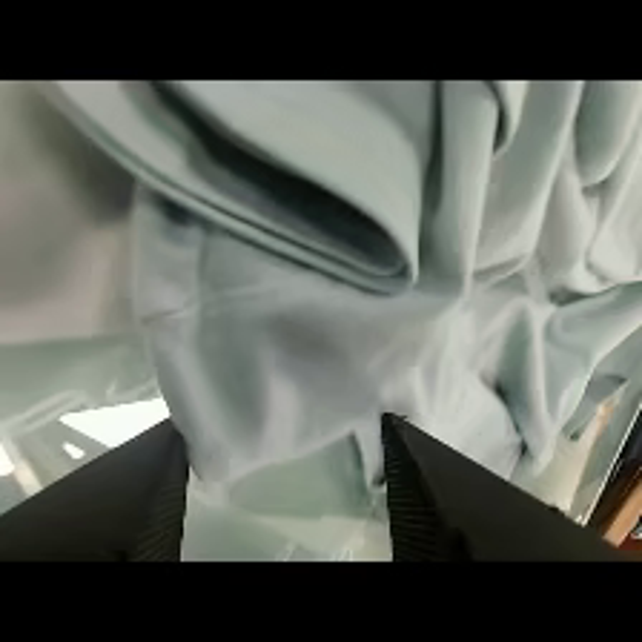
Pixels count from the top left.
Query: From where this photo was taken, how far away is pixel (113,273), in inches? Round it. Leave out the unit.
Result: 7
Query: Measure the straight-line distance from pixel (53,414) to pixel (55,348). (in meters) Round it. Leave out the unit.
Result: 0.02
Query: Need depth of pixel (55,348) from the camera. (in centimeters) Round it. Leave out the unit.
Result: 17
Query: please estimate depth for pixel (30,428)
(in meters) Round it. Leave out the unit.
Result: 0.17
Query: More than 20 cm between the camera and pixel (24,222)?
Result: No
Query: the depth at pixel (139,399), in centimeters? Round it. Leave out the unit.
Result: 20
